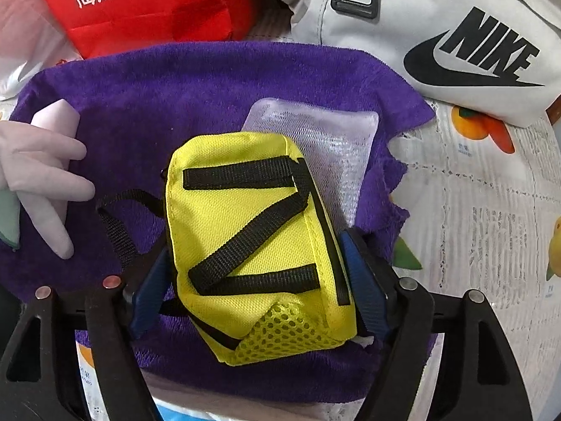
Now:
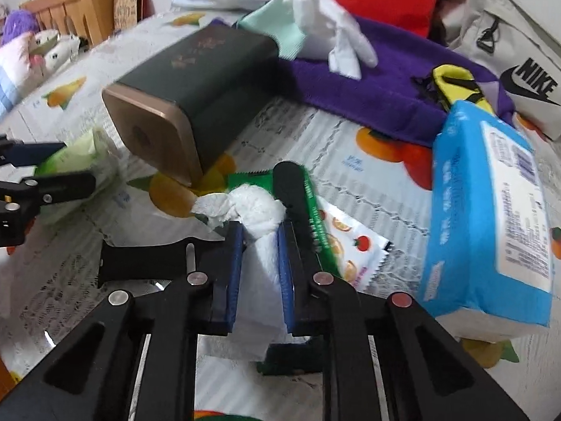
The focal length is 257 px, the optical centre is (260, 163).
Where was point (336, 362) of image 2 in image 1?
on the gripper
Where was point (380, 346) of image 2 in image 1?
on the gripper
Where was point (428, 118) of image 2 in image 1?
hidden
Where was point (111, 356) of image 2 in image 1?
on the gripper
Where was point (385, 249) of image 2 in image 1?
out of view
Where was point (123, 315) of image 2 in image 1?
on the gripper
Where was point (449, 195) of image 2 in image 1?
out of view
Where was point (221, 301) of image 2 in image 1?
on the gripper
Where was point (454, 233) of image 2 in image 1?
out of view
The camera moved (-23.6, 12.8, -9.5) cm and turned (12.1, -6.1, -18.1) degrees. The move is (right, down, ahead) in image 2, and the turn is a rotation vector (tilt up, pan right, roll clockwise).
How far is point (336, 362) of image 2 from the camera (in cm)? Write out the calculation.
Match in image 1: it moves with the camera, so can't triangulate
Estimated depth ≈ 4.2 cm
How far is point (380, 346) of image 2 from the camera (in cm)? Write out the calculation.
Match in image 1: it moves with the camera, so can't triangulate
Estimated depth ≈ 5.5 cm
